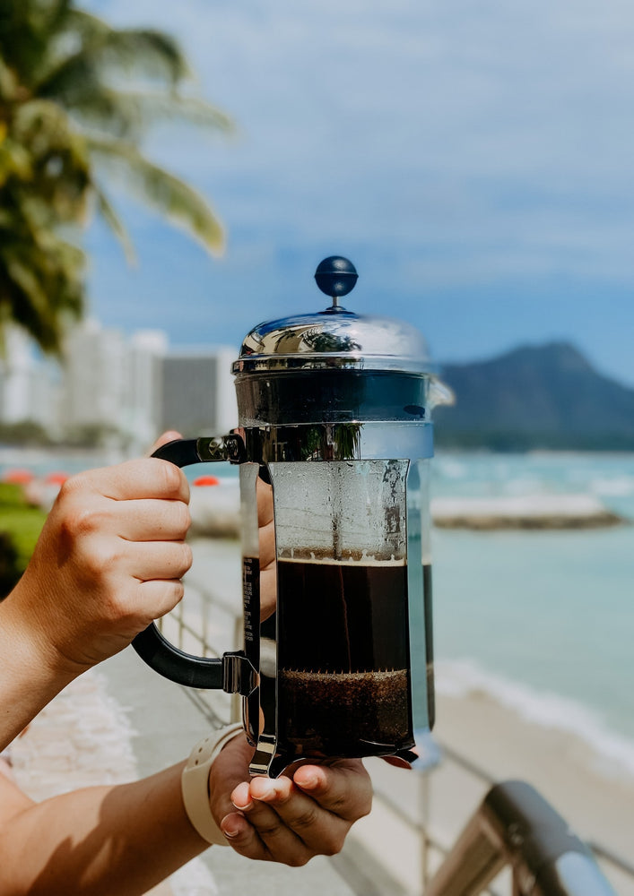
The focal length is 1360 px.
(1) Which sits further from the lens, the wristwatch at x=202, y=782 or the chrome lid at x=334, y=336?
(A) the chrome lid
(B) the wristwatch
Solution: (B) the wristwatch
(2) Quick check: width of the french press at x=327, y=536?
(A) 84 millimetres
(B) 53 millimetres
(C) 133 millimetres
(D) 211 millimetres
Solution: (C) 133 millimetres
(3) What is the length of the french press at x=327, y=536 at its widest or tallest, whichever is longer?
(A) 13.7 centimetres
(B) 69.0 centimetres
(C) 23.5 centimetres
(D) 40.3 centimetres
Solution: (C) 23.5 centimetres
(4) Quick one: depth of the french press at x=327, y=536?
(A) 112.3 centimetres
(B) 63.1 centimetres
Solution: (B) 63.1 centimetres
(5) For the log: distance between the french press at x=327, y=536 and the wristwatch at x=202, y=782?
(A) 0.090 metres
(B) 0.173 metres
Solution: (B) 0.173 metres
